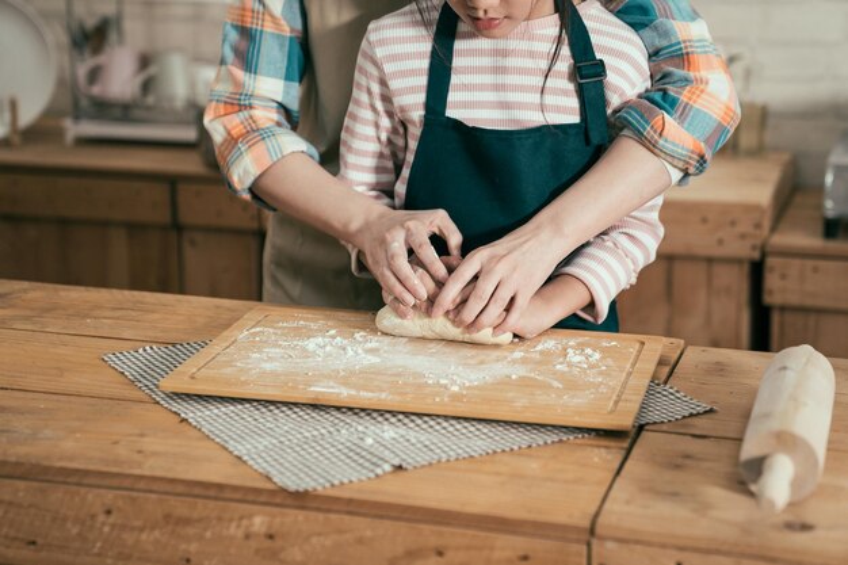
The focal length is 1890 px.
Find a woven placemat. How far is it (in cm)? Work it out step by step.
Location: (352, 428)
Edges: (103, 358), (710, 407)
Apparent span = √((710 − 103)² + (407 − 358)²) = 609 px
True span ≈ 52.2 cm
Distance from the camera = focal length × true span / apparent span = 1890 × 52.2 / 609 = 162.0 cm
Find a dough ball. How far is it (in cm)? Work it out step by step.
Location: (434, 328)
Edges: (377, 319), (511, 340)
Apparent span = √((511 − 377)² + (340 − 319)²) = 136 px
True span ≈ 13.2 cm
Distance from the camera = focal length × true span / apparent span = 1890 × 13.2 / 136 = 183.4 cm
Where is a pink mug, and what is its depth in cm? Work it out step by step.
Location: (113, 75)
Edges: (77, 81), (151, 69)
Apparent span = √((151 − 77)² + (81 − 69)²) = 75 px
True span ≈ 13.5 cm
Distance from the camera = focal length × true span / apparent span = 1890 × 13.5 / 75 = 340.2 cm
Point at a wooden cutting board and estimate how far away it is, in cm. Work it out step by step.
Location: (424, 371)
Edges: (168, 375), (648, 380)
Apparent span = √((648 − 168)² + (380 − 375)²) = 480 px
True span ≈ 44.0 cm
Distance from the camera = focal length × true span / apparent span = 1890 × 44.0 / 480 = 173.2 cm
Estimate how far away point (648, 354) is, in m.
1.790
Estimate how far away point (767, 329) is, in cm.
299.3
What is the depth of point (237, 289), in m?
3.245
